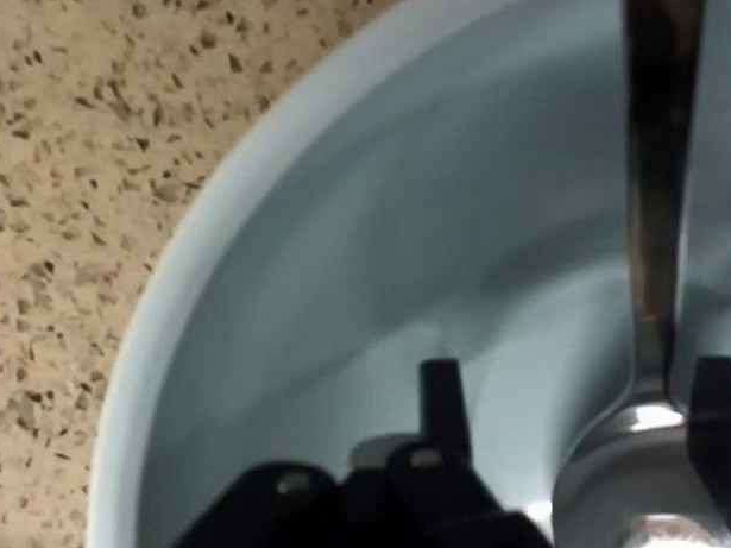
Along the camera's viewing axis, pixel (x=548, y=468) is 19 cm out.
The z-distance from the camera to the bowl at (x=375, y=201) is 14 cm.
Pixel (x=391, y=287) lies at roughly 16 cm from the camera.
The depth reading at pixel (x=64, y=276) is 21 cm.
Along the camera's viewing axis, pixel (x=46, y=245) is 21 cm out.
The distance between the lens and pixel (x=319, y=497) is 11 cm.
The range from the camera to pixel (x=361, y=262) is 15 cm.
